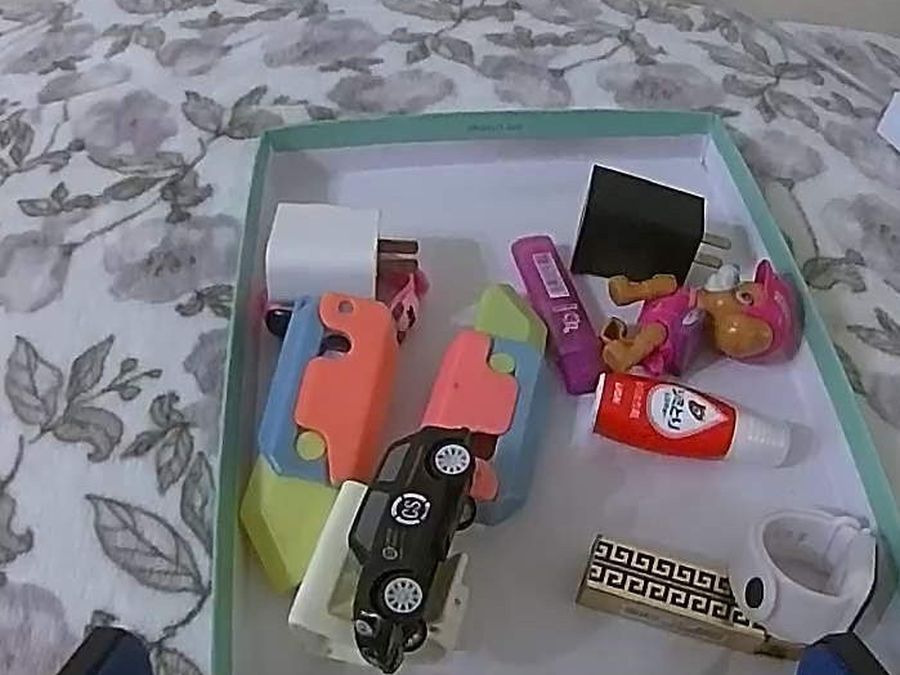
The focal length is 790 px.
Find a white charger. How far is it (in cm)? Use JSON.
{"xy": [319, 247], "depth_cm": 28.9}
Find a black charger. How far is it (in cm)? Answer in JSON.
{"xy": [637, 222], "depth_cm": 31.5}
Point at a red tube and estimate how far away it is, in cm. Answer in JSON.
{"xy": [667, 419], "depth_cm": 28.0}
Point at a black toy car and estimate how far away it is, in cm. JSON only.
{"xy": [410, 544], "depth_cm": 21.2}
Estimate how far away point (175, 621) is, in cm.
25.5
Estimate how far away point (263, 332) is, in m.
0.319
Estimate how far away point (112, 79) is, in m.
0.445
